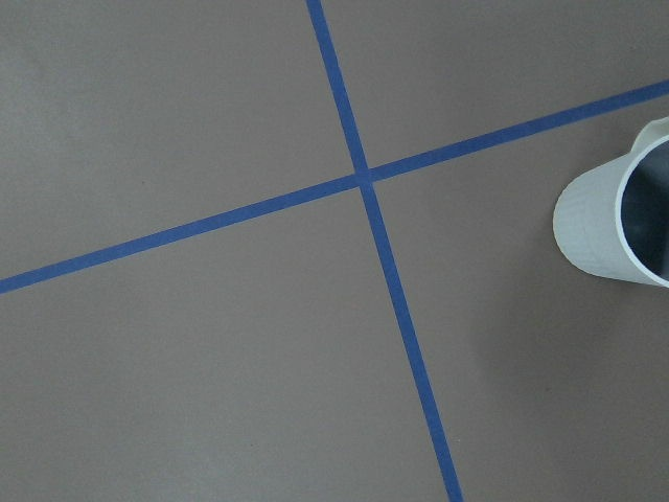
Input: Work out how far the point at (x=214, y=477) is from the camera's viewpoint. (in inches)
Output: About 14.3 in.
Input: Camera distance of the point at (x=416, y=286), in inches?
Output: About 14.0 in from the camera.
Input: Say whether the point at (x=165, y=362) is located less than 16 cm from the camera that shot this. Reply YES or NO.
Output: NO.
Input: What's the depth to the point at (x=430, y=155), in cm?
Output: 35.1 cm or so.
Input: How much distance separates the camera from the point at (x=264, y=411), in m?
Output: The depth is 0.361 m.
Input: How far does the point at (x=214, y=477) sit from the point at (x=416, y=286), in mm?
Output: 208 mm
